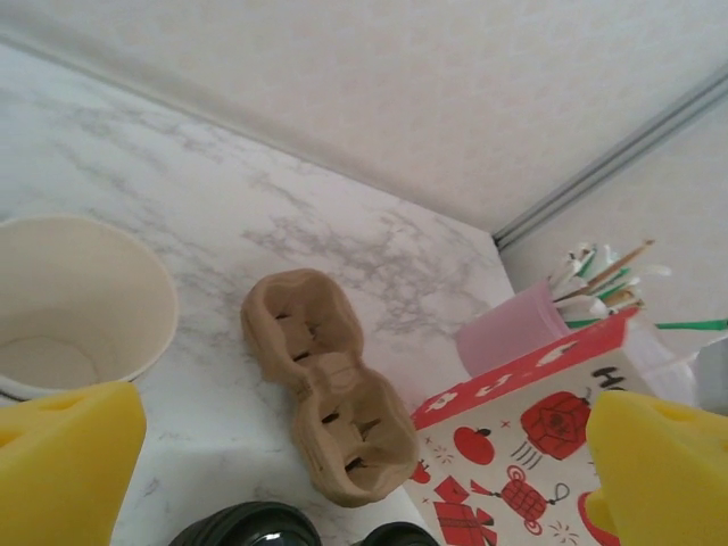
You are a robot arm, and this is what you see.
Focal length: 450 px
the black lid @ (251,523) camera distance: 271 millimetres.
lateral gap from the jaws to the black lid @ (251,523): 70 millimetres left.
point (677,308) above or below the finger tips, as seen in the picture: Above.
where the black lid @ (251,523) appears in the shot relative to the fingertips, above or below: Below.
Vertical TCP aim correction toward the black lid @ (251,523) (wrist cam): Down.
